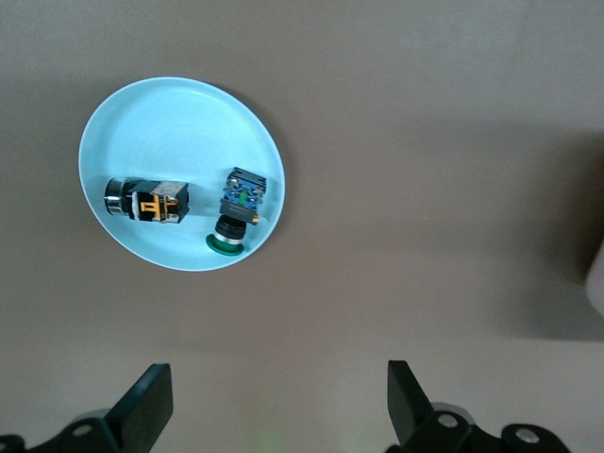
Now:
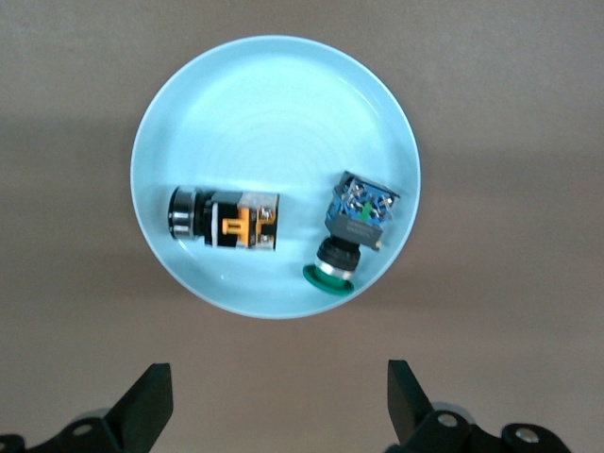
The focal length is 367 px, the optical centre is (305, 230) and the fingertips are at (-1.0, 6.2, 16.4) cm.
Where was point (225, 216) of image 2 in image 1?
[142, 200]
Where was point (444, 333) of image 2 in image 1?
[326, 284]
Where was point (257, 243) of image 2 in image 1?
[166, 218]
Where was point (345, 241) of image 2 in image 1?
[231, 217]
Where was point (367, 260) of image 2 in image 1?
[255, 229]
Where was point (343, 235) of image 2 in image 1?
[227, 214]
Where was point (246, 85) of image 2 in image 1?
[158, 107]
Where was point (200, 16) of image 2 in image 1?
[120, 61]
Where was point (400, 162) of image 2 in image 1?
[274, 162]
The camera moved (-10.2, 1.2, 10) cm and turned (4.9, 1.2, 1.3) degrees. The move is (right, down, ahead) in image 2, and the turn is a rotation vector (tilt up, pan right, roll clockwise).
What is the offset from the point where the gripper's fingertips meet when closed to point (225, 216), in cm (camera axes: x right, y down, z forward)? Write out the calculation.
Match in image 1: (142, 200)
Lens distortion: small
Without the rotation = (142, 200) rotated by (-4.9, -1.2, -1.3) degrees = (133, 235)
Disparity in x = 133 - 225 = -92 px
Pixels from centre = 133 - 305 = -172 px
Depth = (focal length · move right - pixels from centre · move ahead) / disparity = (367 · (-10.2) - (-172) · 10) / (-92) = (-3743.4 - (-1720)) / (-92) = -2023.4 / (-92) = 22.0 cm
Right of the camera = (x - centre x) · depth / focal length = (225 - 305) · 22.0 / 367 = -4.8 cm
Down from the camera = (y - centre y) · depth / focal length = (216 - 230) · 22.0 / 367 = -0.8 cm
Offset = (right, down, depth) - fingertips = (-4.8, -0.8, 22.0) - (-1.0, 6.2, 16.4) = (-3.8, -7.0, 5.6) cm
Between the fingers? no
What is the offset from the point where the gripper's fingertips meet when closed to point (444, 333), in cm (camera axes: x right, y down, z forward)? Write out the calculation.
Match in image 1: (326, 284)
Lens distortion: small
Without the rotation = (326, 284) rotated by (-4.9, -1.2, -1.3) degrees = (320, 316)
Disparity in x = 320 - 444 = -124 px
Pixels from centre = 320 - 305 = 15 px
Depth = (focal length · move right - pixels from centre · move ahead) / disparity = (367 · (-10.2) - 15 · 10) / (-124) = (-3743.4 - 150) / (-124) = -3893.4 / (-124) = 31.4 cm
Right of the camera = (x - centre x) · depth / focal length = (444 - 305) · 31.4 / 367 = 11.9 cm
Down from the camera = (y - centre y) · depth / focal length = (333 - 230) · 31.4 / 367 = 8.8 cm
Offset = (right, down, depth) - fingertips = (11.9, 8.8, 31.4) - (-1.0, 6.2, 16.4) = (12.9, 2.6, 15.0) cm
Between the fingers? no
